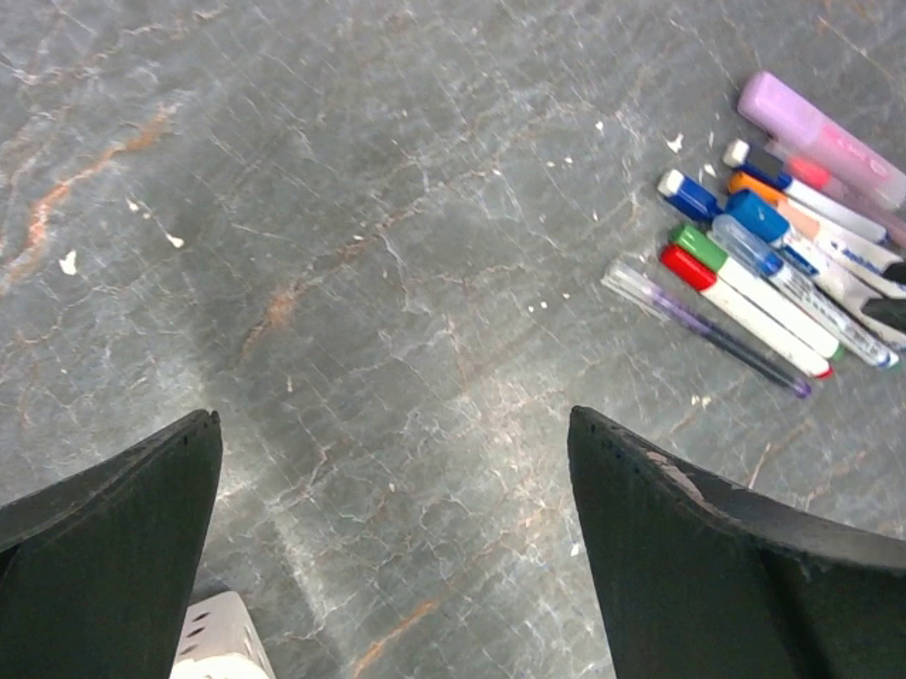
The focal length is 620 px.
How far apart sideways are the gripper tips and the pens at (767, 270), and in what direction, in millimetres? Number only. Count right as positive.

+198

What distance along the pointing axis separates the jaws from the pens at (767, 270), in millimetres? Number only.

153

